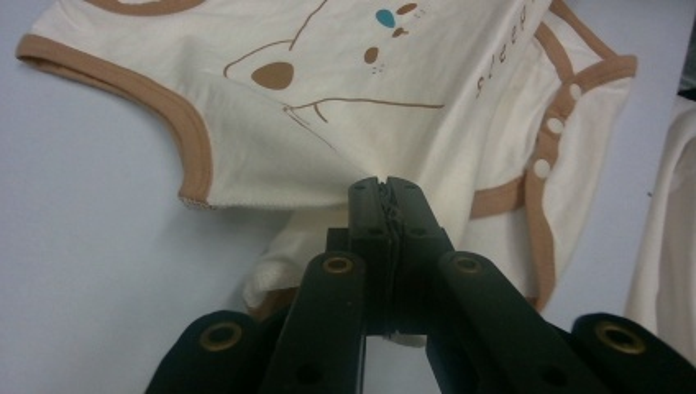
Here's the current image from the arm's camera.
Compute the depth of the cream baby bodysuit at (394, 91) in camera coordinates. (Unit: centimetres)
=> The camera is 18.8 centimetres from the cream baby bodysuit at (394, 91).
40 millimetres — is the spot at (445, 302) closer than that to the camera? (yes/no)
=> no
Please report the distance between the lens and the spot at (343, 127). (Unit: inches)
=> Depth: 6.9 inches.
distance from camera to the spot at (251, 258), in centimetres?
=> 14.5 centimetres, roughly.
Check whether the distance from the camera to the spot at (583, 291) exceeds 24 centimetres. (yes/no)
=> no
